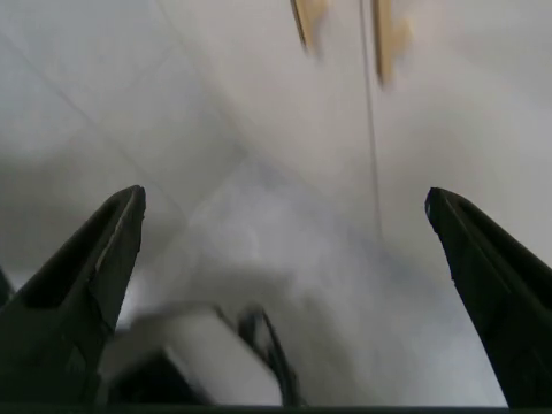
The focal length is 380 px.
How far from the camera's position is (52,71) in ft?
1.700

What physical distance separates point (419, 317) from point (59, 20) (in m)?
0.736

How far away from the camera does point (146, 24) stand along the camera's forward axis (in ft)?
1.870

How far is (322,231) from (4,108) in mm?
598

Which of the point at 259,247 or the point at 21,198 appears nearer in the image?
the point at 21,198

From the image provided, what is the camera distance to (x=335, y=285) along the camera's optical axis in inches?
29.69

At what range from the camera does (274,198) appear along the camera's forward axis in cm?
87.4

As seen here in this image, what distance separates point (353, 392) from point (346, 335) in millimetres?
98

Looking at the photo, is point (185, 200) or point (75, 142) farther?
point (185, 200)

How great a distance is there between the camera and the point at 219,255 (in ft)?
2.826

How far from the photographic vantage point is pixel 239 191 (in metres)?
0.910

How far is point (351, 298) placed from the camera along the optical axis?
733 millimetres

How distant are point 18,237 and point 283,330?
0.520 meters

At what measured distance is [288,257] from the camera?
80.9cm

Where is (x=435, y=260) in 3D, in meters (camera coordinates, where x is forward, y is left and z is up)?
(0.644, -0.269, -0.091)

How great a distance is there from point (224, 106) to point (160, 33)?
188mm

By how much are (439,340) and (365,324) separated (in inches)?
5.03

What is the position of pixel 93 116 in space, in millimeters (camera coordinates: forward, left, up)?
(601, 299, 148)

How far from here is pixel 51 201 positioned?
64.2cm

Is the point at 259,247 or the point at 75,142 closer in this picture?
the point at 75,142

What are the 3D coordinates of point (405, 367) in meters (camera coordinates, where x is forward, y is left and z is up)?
(0.659, -0.225, -0.279)
